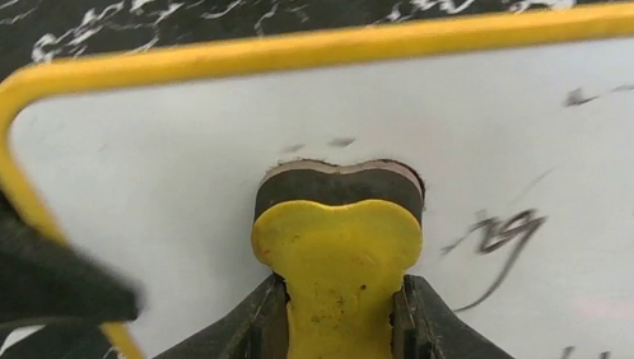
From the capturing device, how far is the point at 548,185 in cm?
12.9

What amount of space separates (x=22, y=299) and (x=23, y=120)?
49 mm

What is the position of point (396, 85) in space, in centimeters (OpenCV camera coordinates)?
(1.7, -1.9, 11.5)

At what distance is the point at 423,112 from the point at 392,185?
1.7cm

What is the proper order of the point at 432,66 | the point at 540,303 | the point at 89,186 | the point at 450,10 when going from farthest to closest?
the point at 450,10, the point at 540,303, the point at 89,186, the point at 432,66

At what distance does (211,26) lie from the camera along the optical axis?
34.1 cm

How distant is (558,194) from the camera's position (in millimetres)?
131

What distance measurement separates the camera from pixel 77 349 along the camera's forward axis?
0.29m

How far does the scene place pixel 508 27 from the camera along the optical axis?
4.19 inches

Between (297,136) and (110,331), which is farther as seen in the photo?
(110,331)

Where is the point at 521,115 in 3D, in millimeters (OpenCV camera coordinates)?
(45, -14, 118)

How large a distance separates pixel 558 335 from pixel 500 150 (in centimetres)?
7.7

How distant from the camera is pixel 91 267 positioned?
0.14m

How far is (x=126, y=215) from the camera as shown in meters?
0.14

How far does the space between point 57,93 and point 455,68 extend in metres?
0.08

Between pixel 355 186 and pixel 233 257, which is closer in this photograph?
pixel 355 186

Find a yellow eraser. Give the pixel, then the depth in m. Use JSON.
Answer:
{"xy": [338, 256], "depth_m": 0.125}

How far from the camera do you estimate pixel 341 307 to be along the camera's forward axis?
13.3 cm
